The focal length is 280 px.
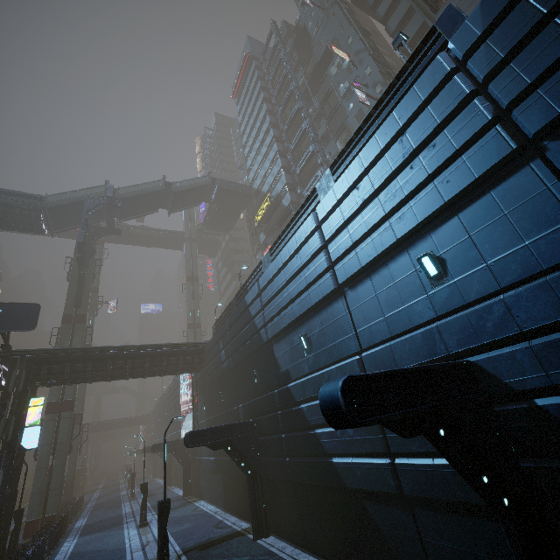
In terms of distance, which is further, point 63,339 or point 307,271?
point 63,339

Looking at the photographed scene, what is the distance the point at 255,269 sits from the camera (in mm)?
17500

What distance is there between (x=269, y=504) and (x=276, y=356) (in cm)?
708

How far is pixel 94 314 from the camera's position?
41.8 metres

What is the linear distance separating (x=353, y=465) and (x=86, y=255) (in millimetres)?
34521

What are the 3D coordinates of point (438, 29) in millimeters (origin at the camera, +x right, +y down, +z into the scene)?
(4258, -6722, 7508)

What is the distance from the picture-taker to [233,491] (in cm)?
1788

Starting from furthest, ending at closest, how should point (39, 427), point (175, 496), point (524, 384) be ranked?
1. point (175, 496)
2. point (39, 427)
3. point (524, 384)

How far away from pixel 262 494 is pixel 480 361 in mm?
12633

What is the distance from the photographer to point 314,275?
11.1 meters

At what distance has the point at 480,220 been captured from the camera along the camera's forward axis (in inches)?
240

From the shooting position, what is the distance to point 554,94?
16.4ft

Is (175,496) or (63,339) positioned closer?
(175,496)

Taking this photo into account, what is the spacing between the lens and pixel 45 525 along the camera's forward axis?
19.5 m

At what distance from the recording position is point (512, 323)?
5316 mm

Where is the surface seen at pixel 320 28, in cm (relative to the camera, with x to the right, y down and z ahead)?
(509, -3145, 3500)

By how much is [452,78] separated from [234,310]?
17.2 m

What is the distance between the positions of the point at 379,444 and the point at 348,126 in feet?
99.1

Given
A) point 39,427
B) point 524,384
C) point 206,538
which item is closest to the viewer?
point 524,384

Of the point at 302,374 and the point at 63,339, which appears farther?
the point at 63,339

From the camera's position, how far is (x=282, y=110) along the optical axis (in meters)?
39.1

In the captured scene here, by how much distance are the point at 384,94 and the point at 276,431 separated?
14232mm

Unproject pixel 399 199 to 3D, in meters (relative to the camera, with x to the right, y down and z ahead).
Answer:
(3.31, -2.22, 7.76)
